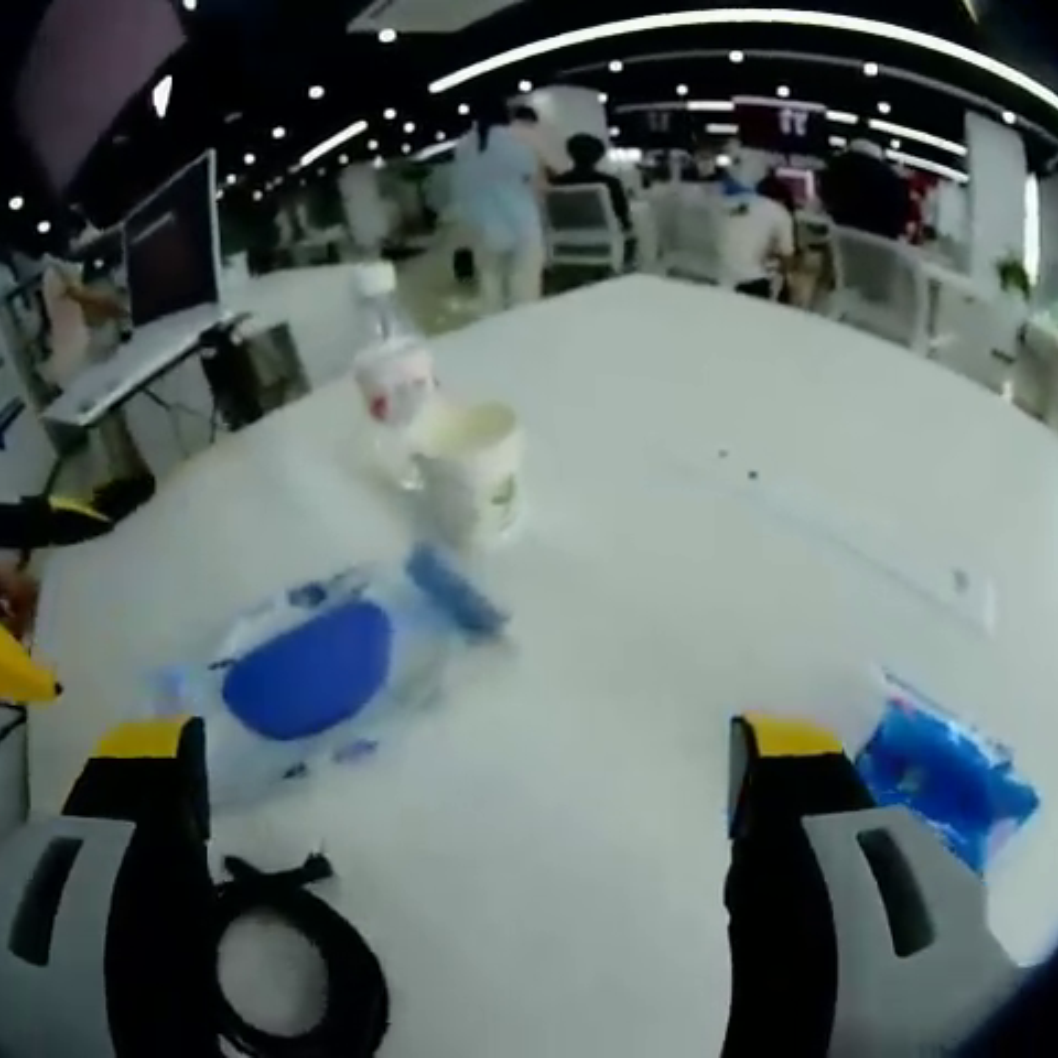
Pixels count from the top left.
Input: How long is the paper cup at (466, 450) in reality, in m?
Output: 0.089 m
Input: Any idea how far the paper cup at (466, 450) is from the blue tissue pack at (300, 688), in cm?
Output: 16.4 cm
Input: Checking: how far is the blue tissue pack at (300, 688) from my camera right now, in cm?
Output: 23.2 cm
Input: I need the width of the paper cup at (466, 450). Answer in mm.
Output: 58 mm
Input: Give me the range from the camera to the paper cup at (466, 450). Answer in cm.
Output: 27.0 cm
